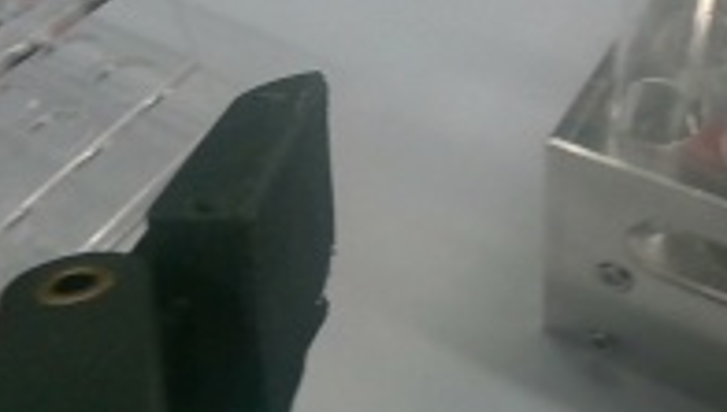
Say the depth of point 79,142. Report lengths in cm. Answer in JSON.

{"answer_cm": 23.3}

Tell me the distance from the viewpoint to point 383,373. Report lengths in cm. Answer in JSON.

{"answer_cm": 20.7}

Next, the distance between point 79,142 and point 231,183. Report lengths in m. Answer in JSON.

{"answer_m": 0.166}

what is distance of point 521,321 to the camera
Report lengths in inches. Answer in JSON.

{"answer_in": 8.3}

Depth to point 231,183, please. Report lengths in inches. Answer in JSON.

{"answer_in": 3.2}

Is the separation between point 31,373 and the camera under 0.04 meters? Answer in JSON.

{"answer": false}

